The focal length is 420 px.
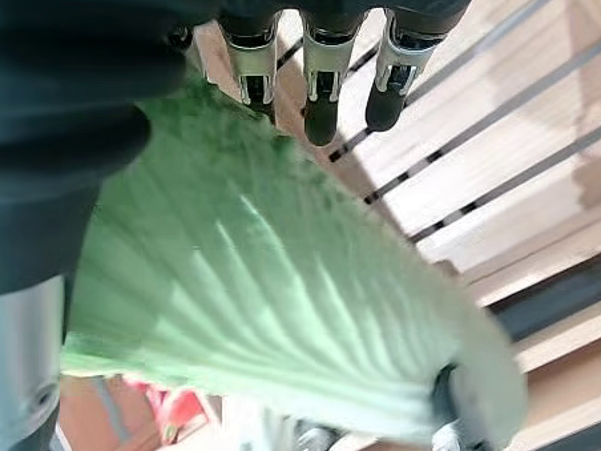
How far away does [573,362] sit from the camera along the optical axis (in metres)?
0.381

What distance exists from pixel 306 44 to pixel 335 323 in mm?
101

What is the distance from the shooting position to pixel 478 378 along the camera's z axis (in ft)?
0.519

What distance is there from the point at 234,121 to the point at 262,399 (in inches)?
2.91

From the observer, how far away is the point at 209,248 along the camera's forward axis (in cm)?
9.4

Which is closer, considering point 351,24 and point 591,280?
point 351,24

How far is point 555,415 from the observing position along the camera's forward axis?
1.145 ft

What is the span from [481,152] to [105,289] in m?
0.528

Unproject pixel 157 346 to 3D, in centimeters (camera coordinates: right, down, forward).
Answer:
(-3.2, 2.7, 9.2)

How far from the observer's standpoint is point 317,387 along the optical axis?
0.382 ft

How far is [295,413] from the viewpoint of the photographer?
0.403 ft

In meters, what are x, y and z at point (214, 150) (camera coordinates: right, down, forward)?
(-0.020, -0.017, 0.099)

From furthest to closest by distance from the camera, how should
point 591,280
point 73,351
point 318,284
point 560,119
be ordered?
point 560,119, point 591,280, point 318,284, point 73,351

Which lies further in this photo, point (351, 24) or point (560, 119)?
point (560, 119)

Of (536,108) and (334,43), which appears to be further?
(536,108)

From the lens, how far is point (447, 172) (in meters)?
0.553

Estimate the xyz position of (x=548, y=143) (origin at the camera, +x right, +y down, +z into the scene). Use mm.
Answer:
(286, -94, 495)

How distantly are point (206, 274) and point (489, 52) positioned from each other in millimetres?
531

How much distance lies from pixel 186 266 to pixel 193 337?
17 mm

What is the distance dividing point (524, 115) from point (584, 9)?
0.371 feet

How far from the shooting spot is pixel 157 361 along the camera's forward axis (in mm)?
94

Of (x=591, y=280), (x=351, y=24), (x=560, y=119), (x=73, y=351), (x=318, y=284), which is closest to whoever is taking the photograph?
(x=73, y=351)

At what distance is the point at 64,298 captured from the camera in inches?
2.76
